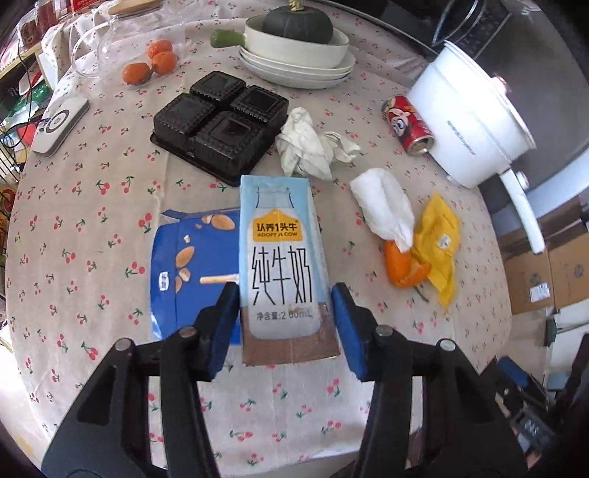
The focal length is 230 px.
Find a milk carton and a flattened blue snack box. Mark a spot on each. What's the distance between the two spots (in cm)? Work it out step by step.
Milk carton: pixel (281, 264), depth ≈ 11.2 cm
Flattened blue snack box: pixel (187, 264), depth ≈ 14.6 cm
Gap in the image plane ≈ 6.6 cm
Depth gap = 14.6 − 11.2 = 3.4 cm
Distance = √(gap in the image plane² + depth gap²) = √(6.6² + 3.4²) = 7.4 cm
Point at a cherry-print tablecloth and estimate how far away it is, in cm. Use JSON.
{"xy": [92, 206], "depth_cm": 15.4}
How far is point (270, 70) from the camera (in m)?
0.23
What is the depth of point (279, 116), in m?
0.20
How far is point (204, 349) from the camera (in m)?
0.07
